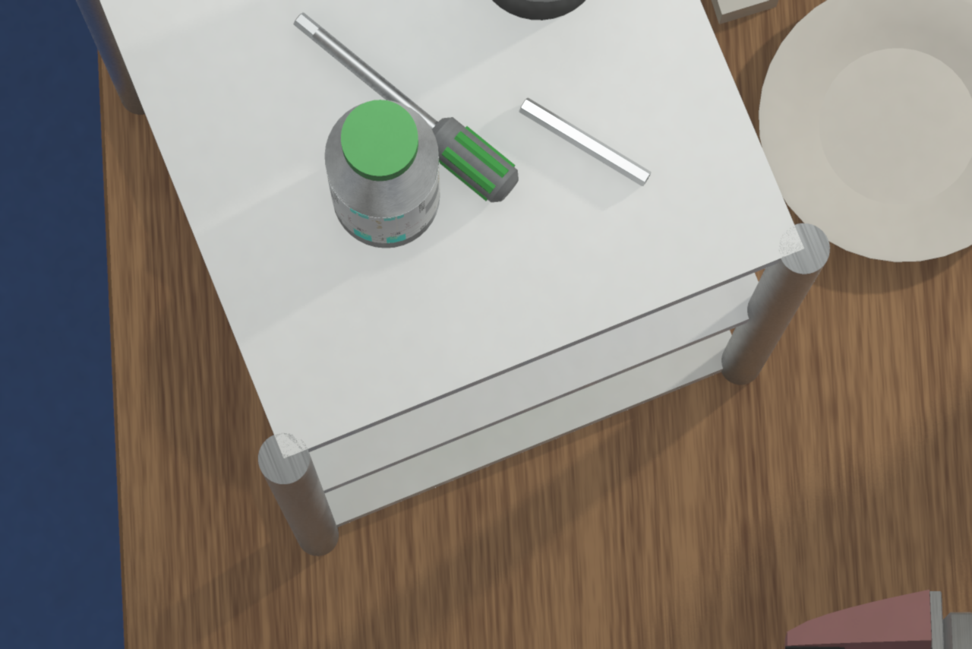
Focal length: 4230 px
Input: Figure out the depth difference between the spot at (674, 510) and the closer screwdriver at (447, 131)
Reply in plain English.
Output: Along the depth axis, the spot at (674, 510) lies beyond the screwdriver at (447, 131) by 0.41 metres.
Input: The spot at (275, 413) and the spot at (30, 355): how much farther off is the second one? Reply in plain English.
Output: How much farther the spot at (30, 355) is than the spot at (275, 413) from the camera: 1.12 metres.
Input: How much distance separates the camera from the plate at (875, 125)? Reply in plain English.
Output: The range from the camera to the plate at (875, 125) is 2.20 metres.
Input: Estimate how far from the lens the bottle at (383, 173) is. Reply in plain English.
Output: The bottle at (383, 173) sits 1.64 metres from the camera.
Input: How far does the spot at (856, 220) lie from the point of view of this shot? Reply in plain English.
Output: Looking through the camera, the spot at (856, 220) is about 2.19 metres away.
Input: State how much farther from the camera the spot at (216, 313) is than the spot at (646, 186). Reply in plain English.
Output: The depth of the spot at (216, 313) exceeds that of the spot at (646, 186) by 0.41 metres.
